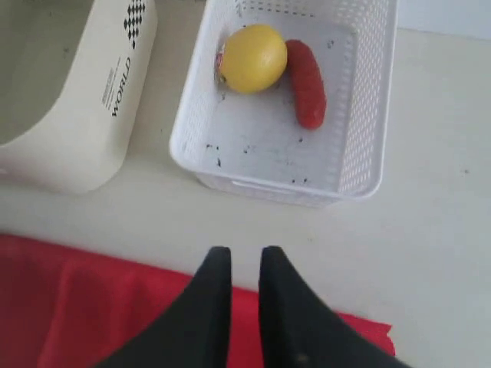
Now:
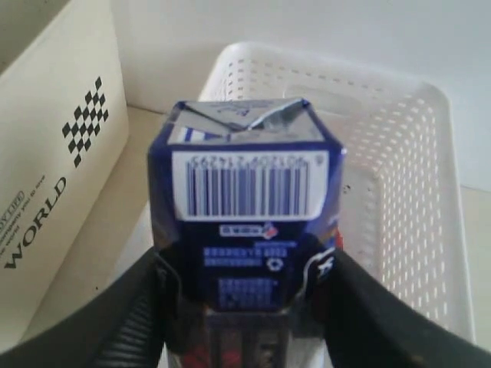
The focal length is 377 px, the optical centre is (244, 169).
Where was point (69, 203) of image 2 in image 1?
[134, 75]
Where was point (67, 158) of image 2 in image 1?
[128, 43]
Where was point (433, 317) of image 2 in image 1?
[371, 120]
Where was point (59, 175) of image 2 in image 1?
[126, 56]
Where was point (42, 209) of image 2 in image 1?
[122, 79]
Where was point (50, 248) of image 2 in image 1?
[129, 105]
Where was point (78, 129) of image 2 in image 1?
[131, 22]
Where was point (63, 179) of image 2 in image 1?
[128, 58]
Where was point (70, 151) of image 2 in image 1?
[129, 38]
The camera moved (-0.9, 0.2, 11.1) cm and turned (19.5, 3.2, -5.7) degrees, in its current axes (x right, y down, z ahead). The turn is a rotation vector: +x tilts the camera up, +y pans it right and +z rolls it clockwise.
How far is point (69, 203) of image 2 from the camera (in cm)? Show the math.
Same point in image 1: (134, 75)
Lens distortion: small
With the camera's turn undone = (134, 75) rotated by (-19.5, -3.2, 5.7) degrees = (118, 193)
Shift in x = 118 − 69 = 49 px
Pixels from centre = 118 − 244 = -126 px
Depth = (focal length × move right − pixels from centre × move ahead) ÷ shift = (377 × (-0.9) − (-126) × 11.1) ÷ 49 = (-339.3 − (-1398.6)) ÷ 49 = 1059.3 ÷ 49 = 21.6 cm
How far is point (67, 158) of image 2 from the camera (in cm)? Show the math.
Same point in image 1: (128, 43)
Lens distortion: small
With the camera's turn undone = (128, 43) rotated by (-19.5, -3.2, 5.7) degrees = (118, 163)
Shift in x = 118 − 67 = 51 px
Pixels from centre = 118 − 244 = -126 px
Depth = (focal length × move right − pixels from centre × move ahead) ÷ shift = (377 × (-0.9) − (-126) × 11.1) ÷ 51 = (-339.3 − (-1398.6)) ÷ 51 = 1059.3 ÷ 51 = 20.8 cm
